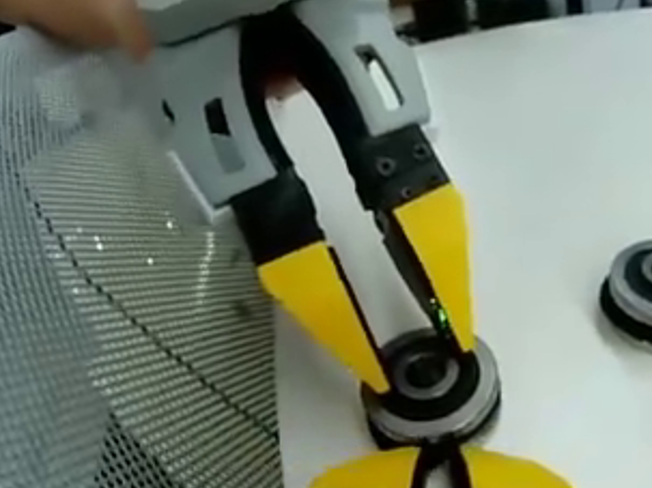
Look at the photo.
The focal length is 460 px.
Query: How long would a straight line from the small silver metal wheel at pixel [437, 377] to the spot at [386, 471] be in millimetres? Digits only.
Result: 40
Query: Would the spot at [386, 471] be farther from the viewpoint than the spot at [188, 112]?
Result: no
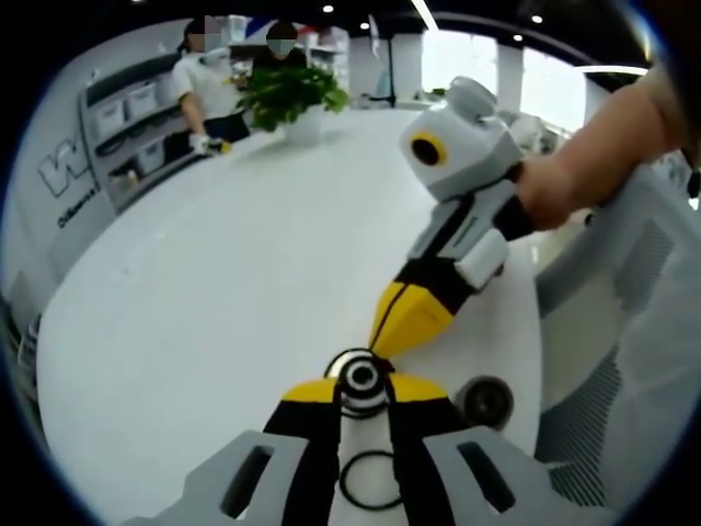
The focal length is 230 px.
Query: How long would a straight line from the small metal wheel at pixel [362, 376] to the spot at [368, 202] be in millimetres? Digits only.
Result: 259
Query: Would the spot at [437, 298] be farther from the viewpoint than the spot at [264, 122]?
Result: no
